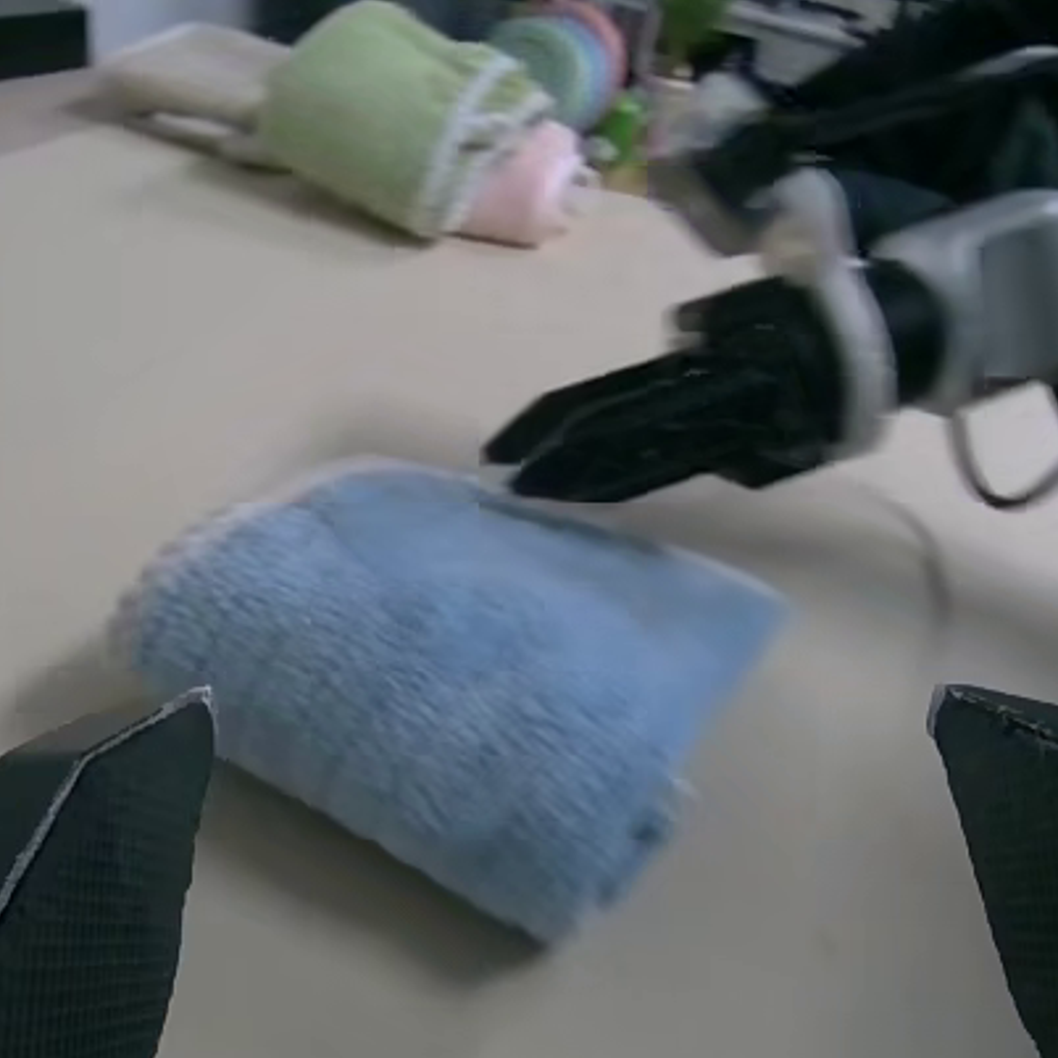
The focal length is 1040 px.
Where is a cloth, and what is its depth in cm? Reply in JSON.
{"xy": [388, 114], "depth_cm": 55.3}
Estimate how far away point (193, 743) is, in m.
0.095
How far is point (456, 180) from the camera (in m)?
0.562
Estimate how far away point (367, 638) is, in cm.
22.0
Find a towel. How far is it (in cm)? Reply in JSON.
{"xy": [475, 675], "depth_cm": 21.7}
